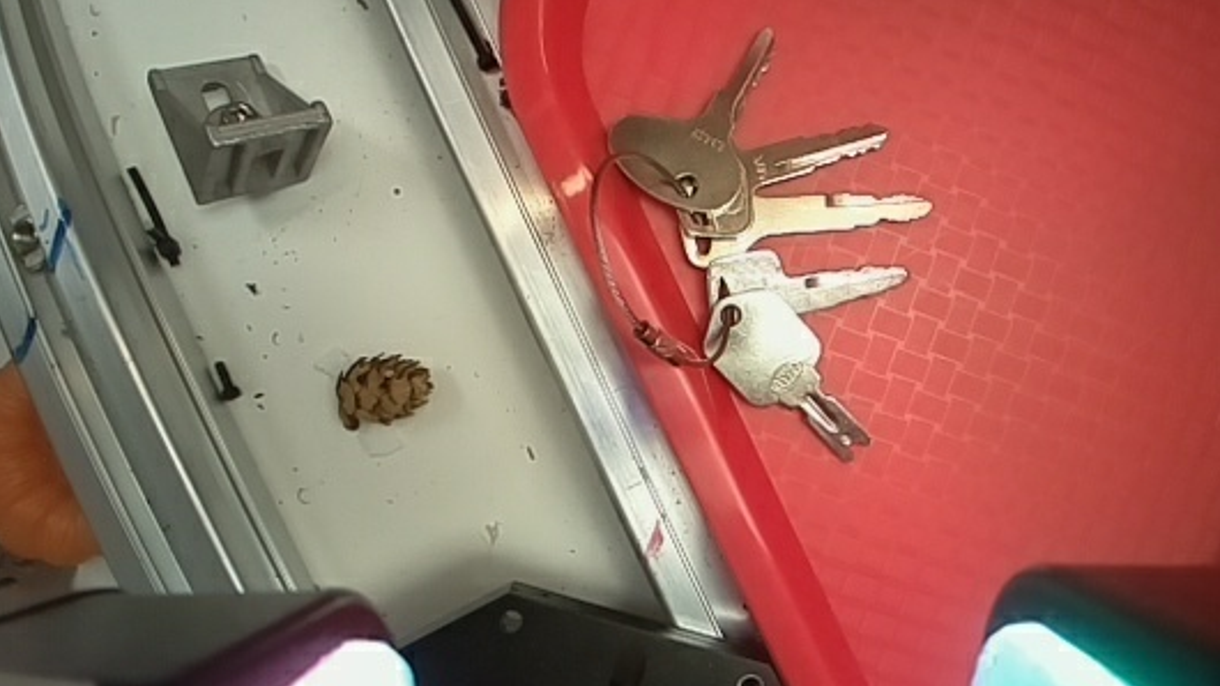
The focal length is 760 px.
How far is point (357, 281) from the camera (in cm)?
20.8
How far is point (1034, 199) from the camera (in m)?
0.195
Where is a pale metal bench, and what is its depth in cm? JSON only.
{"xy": [252, 14], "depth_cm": 20.2}
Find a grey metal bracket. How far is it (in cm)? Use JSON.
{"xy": [247, 125], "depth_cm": 17.1}
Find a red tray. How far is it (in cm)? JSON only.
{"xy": [1170, 148], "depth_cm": 19.8}
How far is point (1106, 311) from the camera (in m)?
0.198
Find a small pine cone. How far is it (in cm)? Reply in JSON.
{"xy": [380, 390], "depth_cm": 19.9}
